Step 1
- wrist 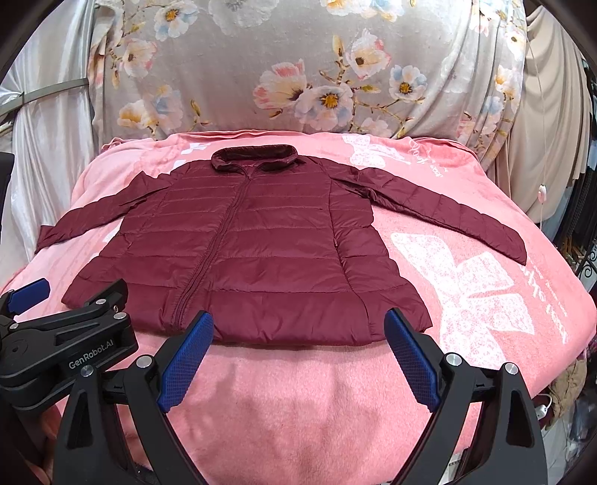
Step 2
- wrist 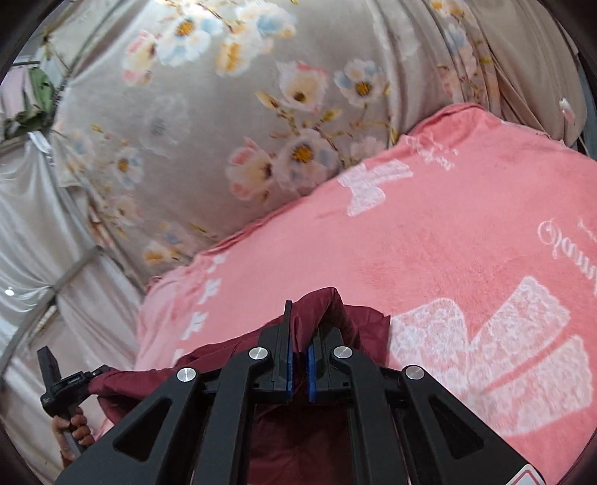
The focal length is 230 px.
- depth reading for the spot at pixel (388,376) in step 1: 0.19 meters
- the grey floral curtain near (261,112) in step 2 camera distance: 0.58 meters
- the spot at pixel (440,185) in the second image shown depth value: 0.42 meters
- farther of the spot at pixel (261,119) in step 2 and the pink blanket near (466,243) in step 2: The spot at pixel (261,119) in step 2
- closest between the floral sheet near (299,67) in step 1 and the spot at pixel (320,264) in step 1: The spot at pixel (320,264) in step 1
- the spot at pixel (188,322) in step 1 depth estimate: 0.20 meters
